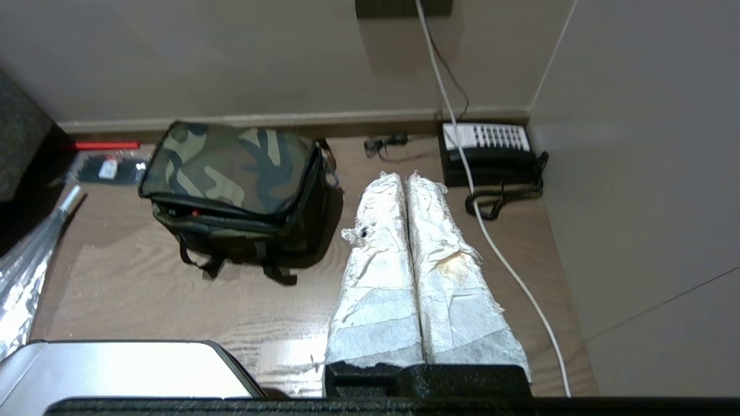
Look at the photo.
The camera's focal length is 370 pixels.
(1) The spot at (624, 326) — depth?
Solution: 560 millimetres
(2) Tell me how far into the scene the spot at (554, 331) sits, measured from the camera.
Solution: 690 millimetres
(3) I want to know how far the spot at (624, 326) is from the spot at (252, 156).
Solution: 678 millimetres
(4) the depth at the spot at (252, 156)?
Solution: 701 millimetres
(5) The spot at (452, 58) — depth?
Solution: 764 millimetres
(6) does the spot at (200, 286) exceed 400 millimetres in distance from the camera
Solution: yes
